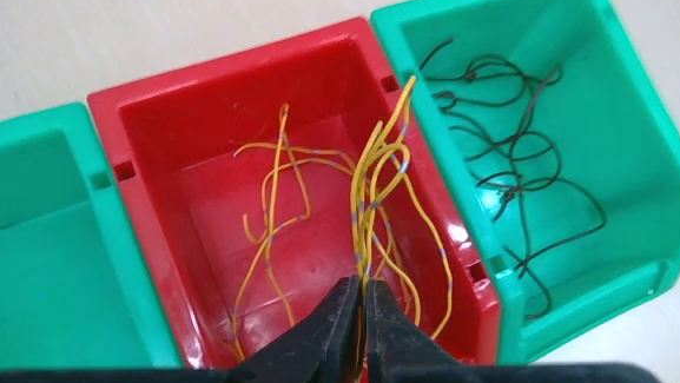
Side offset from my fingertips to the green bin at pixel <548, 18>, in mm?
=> Right 96 mm
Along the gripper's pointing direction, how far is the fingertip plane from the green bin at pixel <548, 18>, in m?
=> 0.161 m
